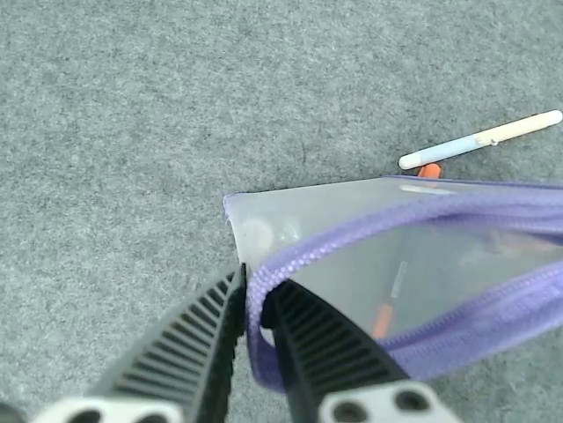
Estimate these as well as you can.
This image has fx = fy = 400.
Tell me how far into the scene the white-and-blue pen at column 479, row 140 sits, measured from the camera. approx. 0.314 metres
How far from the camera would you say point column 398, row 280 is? approx. 0.285 metres
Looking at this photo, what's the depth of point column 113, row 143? approx. 0.308 metres
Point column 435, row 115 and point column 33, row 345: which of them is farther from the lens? point column 435, row 115
